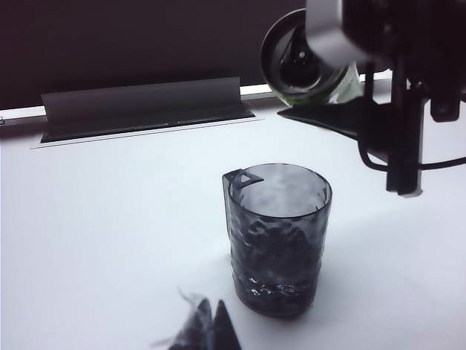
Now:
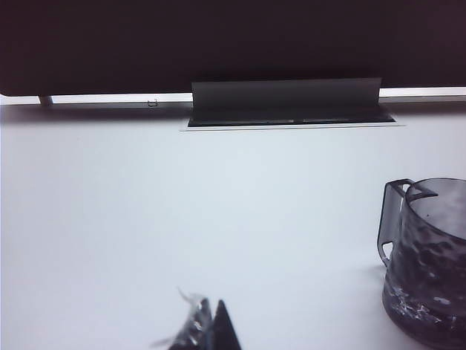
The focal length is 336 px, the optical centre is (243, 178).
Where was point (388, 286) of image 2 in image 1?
[233, 271]
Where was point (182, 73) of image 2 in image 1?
[27, 85]
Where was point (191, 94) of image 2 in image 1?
[43, 107]
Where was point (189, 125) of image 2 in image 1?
[42, 140]
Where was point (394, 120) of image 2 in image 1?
[254, 115]
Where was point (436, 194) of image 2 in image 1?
[262, 179]
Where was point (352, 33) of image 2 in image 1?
[204, 36]
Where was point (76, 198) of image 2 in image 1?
out of view
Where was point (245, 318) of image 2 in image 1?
[96, 337]
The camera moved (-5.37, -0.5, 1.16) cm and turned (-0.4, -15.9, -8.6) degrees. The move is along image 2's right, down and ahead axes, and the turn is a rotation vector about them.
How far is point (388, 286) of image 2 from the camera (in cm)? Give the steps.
Same point in image 1: (233, 271)
Lens distortion: small
Corrected for the turn = (233, 271) rotated by (0.4, 15.9, 8.6) degrees = (313, 275)
Disparity in x = 313 - 388 = -75 px
Pixels from centre = 313 - 243 = 70 px
Depth = (focal length · move right - pixels from centre · move ahead) / disparity = (336 · (-5.37) - 70 · 1.16) / (-75) = (-1804.32 - 81.2) / (-75) = -1885.52 / (-75) = 25.1 cm
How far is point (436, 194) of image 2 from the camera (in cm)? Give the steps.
Same point in image 1: (262, 179)
Lens distortion: small
Corrected for the turn = (262, 179) rotated by (0.4, 15.9, 8.6) degrees = (359, 187)
Disparity in x = 359 - 436 = -77 px
Pixels from centre = 359 - 243 = 116 px
Depth = (focal length · move right - pixels from centre · move ahead) / disparity = (336 · (-5.37) - 116 · 1.16) / (-77) = (-1804.32 - 134.56) / (-77) = -1938.88 / (-77) = 25.2 cm
